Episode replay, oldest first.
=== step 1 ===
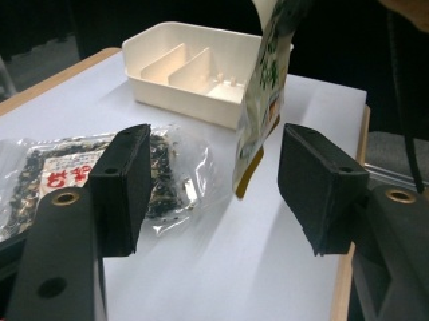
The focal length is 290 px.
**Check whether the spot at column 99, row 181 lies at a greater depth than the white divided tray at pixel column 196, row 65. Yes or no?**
no

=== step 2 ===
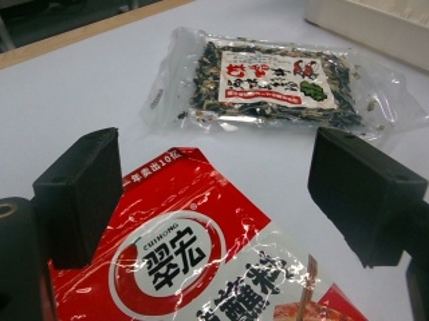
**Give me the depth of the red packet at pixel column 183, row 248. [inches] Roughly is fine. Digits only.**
8

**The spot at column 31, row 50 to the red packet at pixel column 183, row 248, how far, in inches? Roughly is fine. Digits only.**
14

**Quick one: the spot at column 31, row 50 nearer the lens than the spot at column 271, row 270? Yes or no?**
no

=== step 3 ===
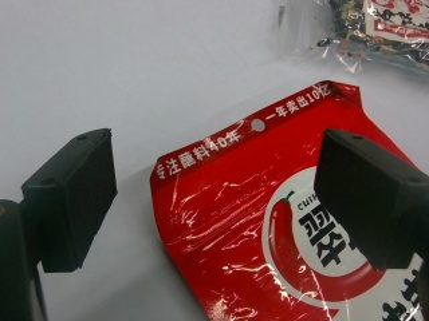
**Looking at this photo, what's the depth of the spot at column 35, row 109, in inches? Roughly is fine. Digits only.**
6

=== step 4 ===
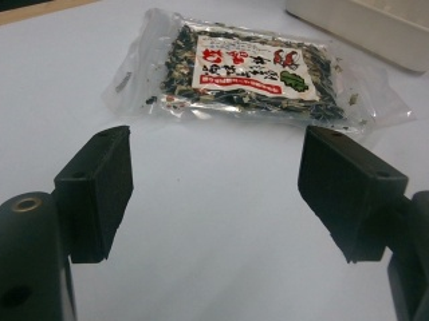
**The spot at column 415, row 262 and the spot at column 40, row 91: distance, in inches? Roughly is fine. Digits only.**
11

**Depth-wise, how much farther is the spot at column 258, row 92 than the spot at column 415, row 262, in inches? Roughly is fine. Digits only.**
8

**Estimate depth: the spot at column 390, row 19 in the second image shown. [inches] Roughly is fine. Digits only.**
14

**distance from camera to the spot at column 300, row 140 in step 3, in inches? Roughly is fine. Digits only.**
7

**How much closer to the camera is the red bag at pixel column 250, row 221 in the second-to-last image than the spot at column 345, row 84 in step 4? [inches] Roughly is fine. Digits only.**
7

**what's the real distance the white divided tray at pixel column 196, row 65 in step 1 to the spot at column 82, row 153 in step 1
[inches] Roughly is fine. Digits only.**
9

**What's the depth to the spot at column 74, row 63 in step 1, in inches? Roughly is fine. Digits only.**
83

